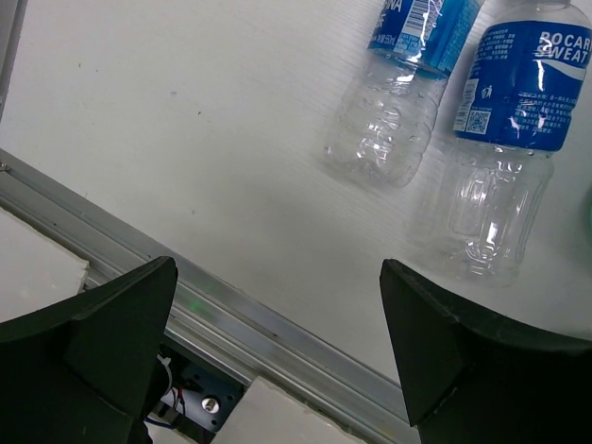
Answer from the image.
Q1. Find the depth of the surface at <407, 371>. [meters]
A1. approx. 0.116 m

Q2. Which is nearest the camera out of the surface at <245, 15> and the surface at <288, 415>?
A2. the surface at <245, 15>

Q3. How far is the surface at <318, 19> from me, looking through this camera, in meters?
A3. approx. 0.279 m

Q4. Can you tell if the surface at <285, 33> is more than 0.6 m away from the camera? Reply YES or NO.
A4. NO

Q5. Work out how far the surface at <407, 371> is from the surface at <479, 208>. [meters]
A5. approx. 0.214 m

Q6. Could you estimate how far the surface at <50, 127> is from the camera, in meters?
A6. approx. 0.347 m

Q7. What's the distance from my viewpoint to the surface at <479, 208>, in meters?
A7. approx. 0.291 m

